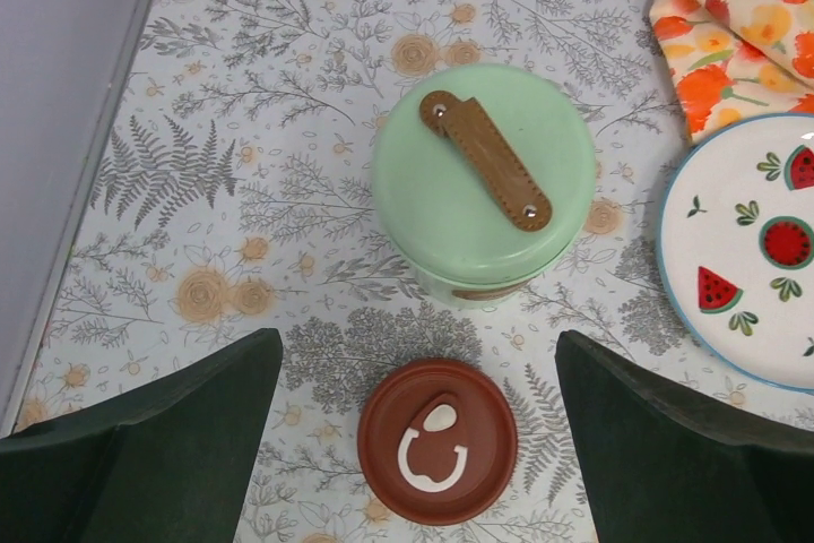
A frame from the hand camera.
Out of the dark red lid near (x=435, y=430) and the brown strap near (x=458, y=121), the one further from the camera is the dark red lid.
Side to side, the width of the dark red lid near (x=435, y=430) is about 11 cm.
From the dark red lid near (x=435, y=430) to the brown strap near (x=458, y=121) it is 22 cm.
